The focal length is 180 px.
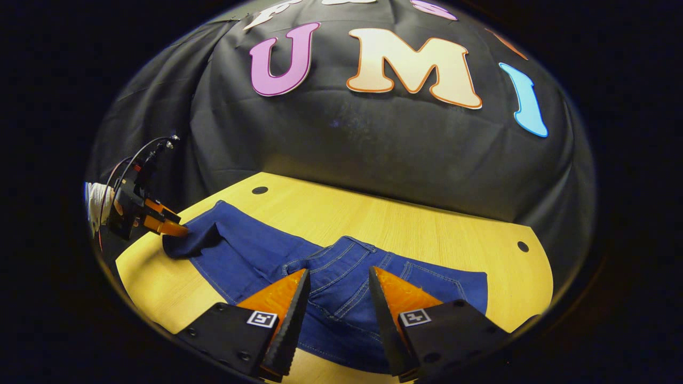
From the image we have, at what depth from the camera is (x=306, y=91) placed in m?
0.41

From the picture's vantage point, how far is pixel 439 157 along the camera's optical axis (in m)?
0.39

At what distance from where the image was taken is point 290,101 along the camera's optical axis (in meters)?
0.44

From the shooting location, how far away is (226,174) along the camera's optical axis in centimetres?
66.5

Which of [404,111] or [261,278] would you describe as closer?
[261,278]

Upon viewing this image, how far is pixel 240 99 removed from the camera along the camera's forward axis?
17.42 inches

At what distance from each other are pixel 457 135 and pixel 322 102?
378 mm

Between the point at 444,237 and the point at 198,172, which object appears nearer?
the point at 444,237

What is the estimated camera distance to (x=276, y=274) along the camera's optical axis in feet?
0.77

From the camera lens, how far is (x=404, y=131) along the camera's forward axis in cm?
39.0

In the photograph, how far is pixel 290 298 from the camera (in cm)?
9.0

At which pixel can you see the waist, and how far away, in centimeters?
[352,277], 23.2 centimeters

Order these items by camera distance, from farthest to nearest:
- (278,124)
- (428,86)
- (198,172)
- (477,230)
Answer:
(198,172) > (278,124) > (477,230) > (428,86)

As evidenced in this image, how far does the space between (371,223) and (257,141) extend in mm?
520

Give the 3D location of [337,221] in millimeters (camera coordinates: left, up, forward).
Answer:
(11, -67, 405)

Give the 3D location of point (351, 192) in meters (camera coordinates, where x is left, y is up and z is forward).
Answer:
(-0.031, 0.014, 0.543)

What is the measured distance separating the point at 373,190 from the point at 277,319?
486 mm

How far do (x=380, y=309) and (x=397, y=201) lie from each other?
44.5 centimetres
